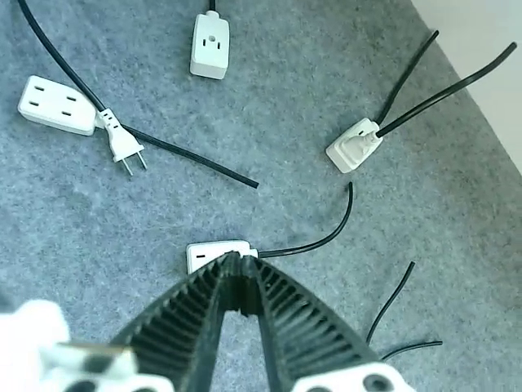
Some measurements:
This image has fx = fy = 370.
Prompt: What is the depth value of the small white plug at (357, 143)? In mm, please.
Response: 359 millimeters

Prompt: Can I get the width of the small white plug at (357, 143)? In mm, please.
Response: 33 millimeters

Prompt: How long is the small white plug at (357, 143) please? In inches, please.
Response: 2 inches

